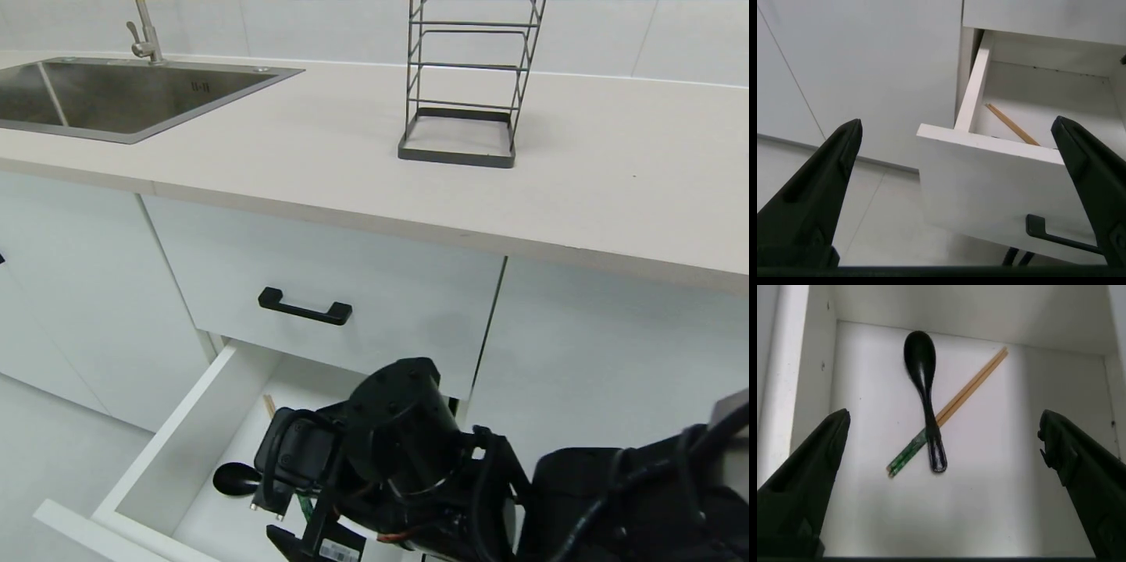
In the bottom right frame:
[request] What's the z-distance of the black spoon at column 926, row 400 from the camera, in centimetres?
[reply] About 30.3 centimetres.
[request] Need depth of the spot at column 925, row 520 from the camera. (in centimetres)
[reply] Close to 28.1 centimetres.
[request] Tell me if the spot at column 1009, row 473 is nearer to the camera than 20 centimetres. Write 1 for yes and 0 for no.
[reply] 0
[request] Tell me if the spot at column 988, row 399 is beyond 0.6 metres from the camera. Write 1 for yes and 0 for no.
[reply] 0
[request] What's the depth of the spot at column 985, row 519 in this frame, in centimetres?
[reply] About 29.5 centimetres from the camera.
